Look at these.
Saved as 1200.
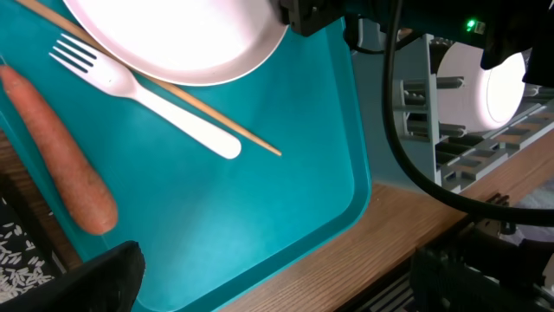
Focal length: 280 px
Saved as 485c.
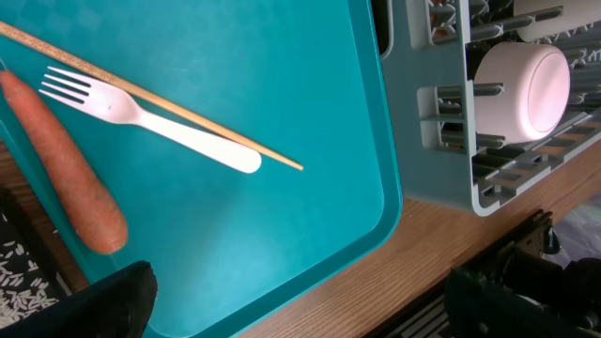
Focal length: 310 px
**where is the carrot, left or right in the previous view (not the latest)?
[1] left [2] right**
1

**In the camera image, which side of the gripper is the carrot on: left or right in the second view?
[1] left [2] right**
1

